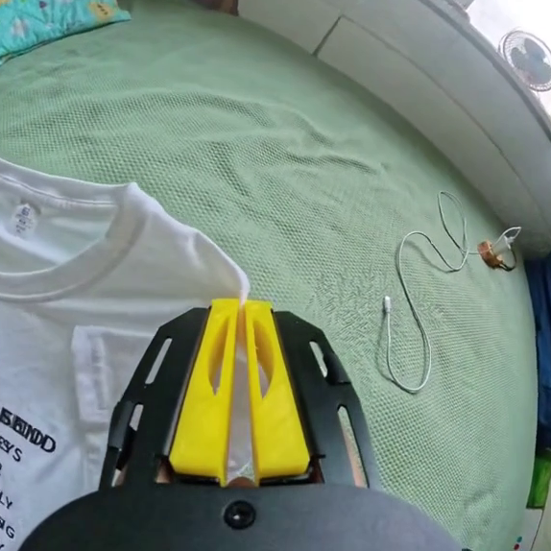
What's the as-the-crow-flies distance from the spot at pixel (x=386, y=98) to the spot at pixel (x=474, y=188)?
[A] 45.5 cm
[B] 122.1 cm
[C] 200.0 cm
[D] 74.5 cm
A
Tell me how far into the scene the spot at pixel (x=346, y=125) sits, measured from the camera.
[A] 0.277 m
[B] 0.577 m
B
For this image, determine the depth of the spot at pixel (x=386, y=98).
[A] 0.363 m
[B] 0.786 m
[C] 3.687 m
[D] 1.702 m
B
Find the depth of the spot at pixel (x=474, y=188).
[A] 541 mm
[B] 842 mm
B
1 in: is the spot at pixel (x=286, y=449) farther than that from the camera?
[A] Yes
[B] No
A
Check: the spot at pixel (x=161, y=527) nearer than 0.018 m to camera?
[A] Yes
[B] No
B
